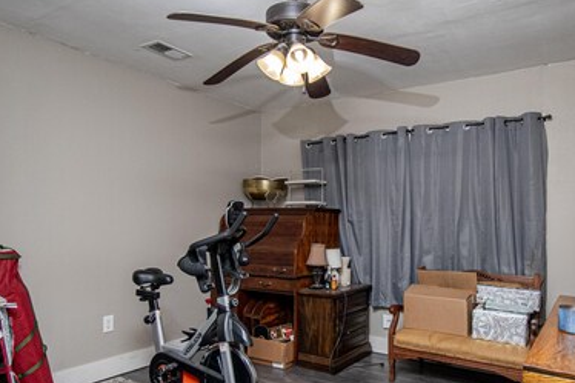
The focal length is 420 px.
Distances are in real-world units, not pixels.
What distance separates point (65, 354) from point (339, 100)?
3203 millimetres

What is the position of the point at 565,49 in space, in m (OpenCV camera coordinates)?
(2.01, -1.01, 2.90)

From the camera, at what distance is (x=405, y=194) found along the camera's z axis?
3.73 meters

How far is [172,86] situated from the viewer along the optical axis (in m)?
3.97

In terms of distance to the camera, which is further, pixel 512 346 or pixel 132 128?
pixel 132 128

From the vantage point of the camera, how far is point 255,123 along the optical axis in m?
4.81

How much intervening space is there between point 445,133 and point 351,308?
174cm

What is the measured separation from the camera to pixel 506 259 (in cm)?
317

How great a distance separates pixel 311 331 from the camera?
342 centimetres

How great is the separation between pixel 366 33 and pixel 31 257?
272cm

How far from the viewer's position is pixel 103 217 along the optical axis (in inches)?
134

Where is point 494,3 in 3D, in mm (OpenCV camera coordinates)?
(1197, -1070, 2377)

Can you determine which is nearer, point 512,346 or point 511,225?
point 512,346

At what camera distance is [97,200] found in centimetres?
339

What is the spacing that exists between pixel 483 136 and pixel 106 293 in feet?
10.8

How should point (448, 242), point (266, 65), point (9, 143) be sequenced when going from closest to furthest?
point (266, 65) < point (9, 143) < point (448, 242)

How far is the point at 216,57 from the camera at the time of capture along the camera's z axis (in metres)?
3.35

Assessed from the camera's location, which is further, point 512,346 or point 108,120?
point 108,120

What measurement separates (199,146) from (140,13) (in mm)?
1602

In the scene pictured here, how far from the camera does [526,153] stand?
315 cm

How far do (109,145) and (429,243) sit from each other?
2786 mm

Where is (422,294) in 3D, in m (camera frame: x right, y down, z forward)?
(1.05, 0.81, 3.10)

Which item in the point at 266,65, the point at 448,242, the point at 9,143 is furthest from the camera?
the point at 448,242
